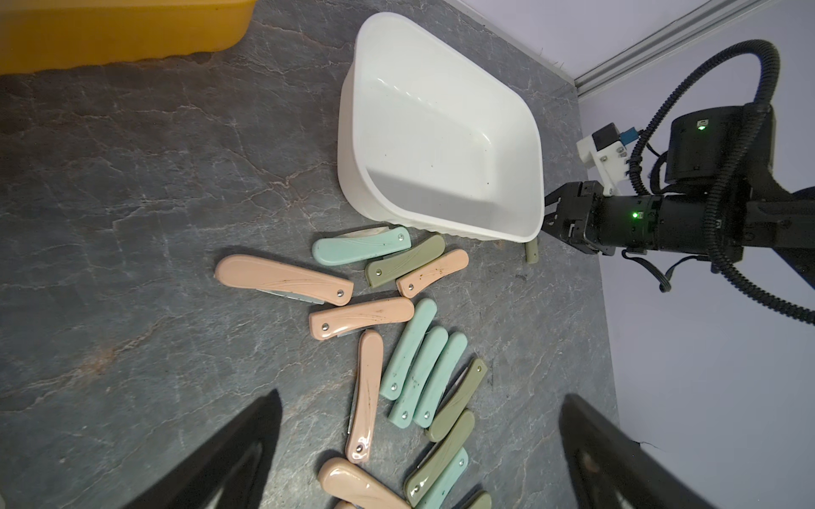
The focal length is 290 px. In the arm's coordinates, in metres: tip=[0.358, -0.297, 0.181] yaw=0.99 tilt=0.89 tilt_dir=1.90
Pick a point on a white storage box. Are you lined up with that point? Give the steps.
White storage box: at (352, 145)
Spot straight below the gripper: (285, 355)
Offset right in the image ≈ 0.017 m
Offset up in the image ≈ 0.139 m
Image right, in the arm's axes = (cos(yaw), sin(yaw)) = (cos(0.99), sin(0.99)) = (0.549, 0.836)
Image up, in the arm's axes = (-sin(yaw), cos(yaw)) = (-0.836, 0.549)
Move = offset right × image right + offset up × image up = 0.017 × (0.549, 0.836) + 0.139 × (-0.836, 0.549) = (-0.107, 0.091) m
Target = tip + move = (0.358, -0.297) + (-0.107, 0.091) = (0.251, -0.206) m
Distance to move = √((-0.107)² + 0.091²) = 0.140 m
Lined up (within 0.02 m)? 0.140 ≥ 0.02, so no
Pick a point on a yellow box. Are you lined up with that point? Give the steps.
Yellow box: at (110, 35)
Spot straight below the gripper: (285, 355)
Offset right in the image ≈ -0.112 m
Offset up in the image ≈ 0.167 m
Image right, in the arm's axes = (cos(yaw), sin(yaw)) = (cos(0.99), sin(0.99)) = (0.549, 0.836)
Image up, in the arm's axes = (-sin(yaw), cos(yaw)) = (-0.836, 0.549)
Move = offset right × image right + offset up × image up = -0.112 × (0.549, 0.836) + 0.167 × (-0.836, 0.549) = (-0.201, -0.002) m
Target = tip + move = (0.358, -0.297) + (-0.201, -0.002) = (0.157, -0.299) m
Distance to move = √((-0.201)² + (-0.002)²) = 0.201 m
Lined up (within 0.02 m)? 0.201 ≥ 0.02, so no
